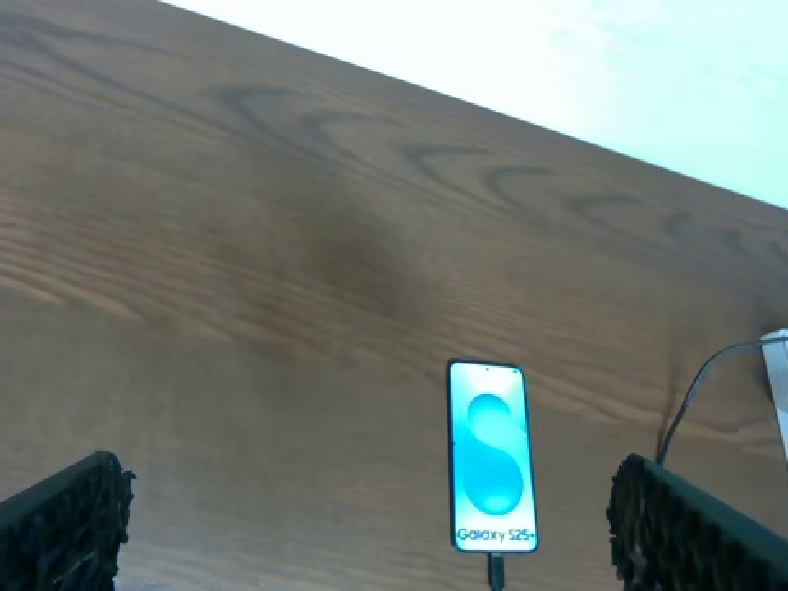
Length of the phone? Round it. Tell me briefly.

I make the phone about 16 cm.

